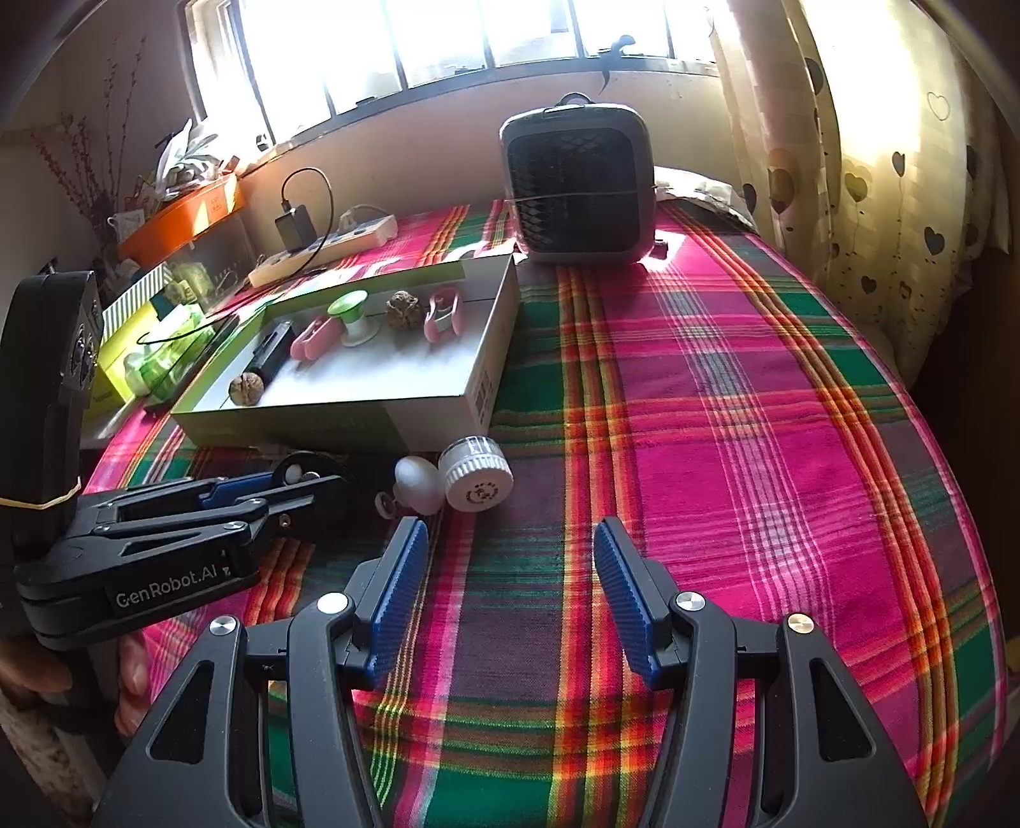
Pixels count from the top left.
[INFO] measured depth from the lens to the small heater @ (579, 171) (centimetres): 23.4
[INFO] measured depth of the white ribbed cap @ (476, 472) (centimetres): 14.1
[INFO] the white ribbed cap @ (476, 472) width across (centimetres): 2.4
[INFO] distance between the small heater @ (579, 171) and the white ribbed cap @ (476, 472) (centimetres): 22.8
